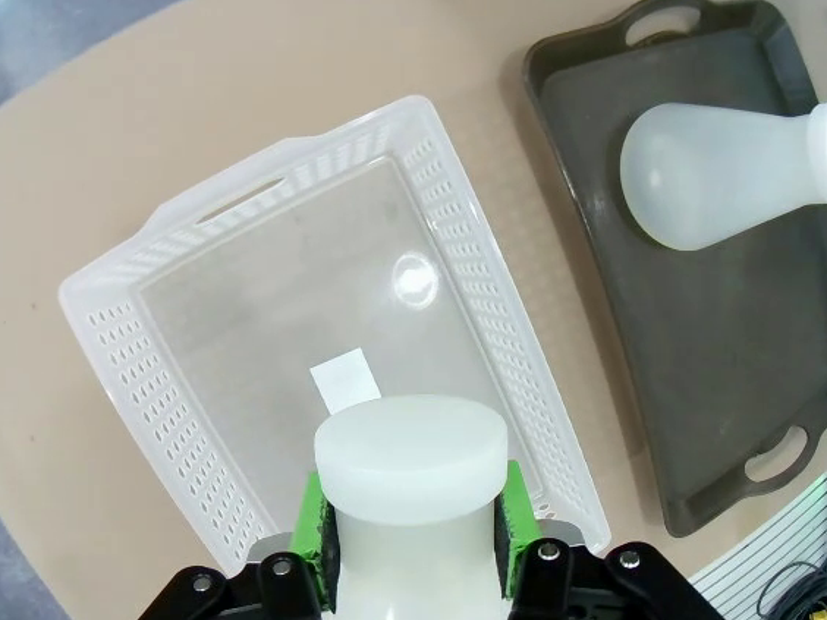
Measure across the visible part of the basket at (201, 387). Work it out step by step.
Actual size ≈ 21.1 cm
Edges: (151, 466), (524, 308)
Size in the image = √((524 - 151)² + (466 - 308)²) = 405 px
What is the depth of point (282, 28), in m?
0.29
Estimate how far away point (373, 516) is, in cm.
12.5
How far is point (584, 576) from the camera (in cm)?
10.2
